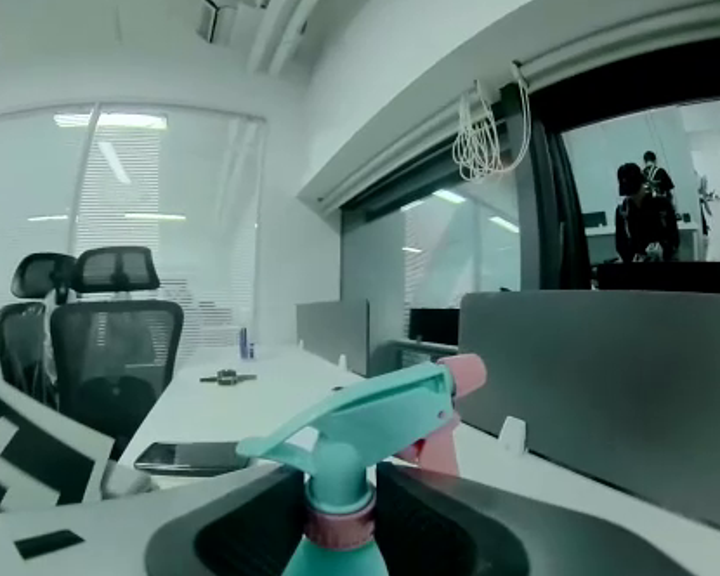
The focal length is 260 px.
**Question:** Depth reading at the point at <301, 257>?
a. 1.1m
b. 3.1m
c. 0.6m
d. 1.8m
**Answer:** d

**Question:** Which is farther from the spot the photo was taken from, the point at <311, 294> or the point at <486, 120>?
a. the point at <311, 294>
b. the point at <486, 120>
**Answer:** a

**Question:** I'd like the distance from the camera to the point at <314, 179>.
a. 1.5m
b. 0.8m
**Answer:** a

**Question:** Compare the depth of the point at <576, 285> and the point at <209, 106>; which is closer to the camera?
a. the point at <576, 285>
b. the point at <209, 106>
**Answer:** a

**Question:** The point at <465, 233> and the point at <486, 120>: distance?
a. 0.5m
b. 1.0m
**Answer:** a

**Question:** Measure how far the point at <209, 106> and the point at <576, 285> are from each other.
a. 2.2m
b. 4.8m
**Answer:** a

